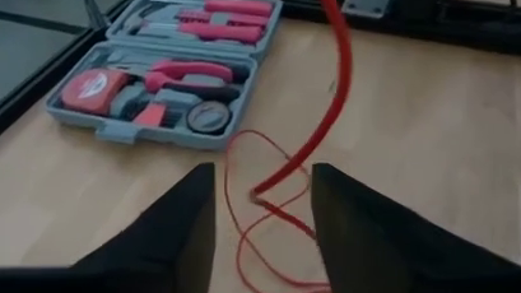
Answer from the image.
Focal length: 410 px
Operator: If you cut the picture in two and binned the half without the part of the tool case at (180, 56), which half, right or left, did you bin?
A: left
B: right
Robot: B
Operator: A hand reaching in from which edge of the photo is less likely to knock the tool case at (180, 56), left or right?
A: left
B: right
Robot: B
